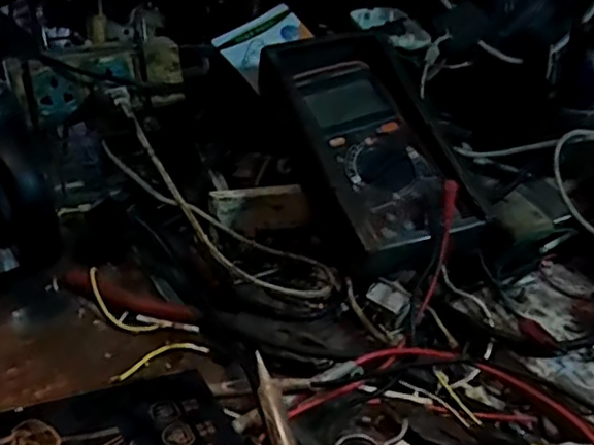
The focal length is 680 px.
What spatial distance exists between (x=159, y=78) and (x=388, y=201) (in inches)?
8.38

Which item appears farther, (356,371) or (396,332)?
(396,332)

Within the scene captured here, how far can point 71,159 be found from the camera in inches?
24.15

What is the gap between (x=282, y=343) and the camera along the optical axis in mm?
442

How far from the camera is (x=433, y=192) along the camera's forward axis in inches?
19.68

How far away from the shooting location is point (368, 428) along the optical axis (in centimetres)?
39.5

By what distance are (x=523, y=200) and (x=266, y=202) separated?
0.220 meters

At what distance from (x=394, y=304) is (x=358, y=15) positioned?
41.6 centimetres

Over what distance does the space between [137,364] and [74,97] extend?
0.746 ft

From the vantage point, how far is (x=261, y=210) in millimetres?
558

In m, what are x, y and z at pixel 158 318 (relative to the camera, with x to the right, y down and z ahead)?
(-0.095, 0.066, 0.462)

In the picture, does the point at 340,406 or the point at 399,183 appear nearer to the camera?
the point at 340,406

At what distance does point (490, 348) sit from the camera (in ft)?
1.395

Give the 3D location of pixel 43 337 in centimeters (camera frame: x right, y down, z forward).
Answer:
(-16.7, 7.6, 44.4)

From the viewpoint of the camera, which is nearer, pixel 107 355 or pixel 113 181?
pixel 107 355

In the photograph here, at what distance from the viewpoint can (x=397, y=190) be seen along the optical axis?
1.664 feet

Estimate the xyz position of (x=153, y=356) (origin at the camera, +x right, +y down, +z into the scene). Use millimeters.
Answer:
(-92, 86, 433)

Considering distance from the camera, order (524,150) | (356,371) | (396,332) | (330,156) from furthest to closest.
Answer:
(524,150) > (330,156) > (396,332) > (356,371)

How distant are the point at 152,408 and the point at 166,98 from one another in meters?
0.297

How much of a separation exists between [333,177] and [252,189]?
0.293 ft

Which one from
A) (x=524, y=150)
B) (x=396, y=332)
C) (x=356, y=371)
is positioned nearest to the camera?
(x=356, y=371)

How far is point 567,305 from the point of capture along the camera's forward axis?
476 mm

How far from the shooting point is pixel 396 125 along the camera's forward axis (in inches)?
21.23
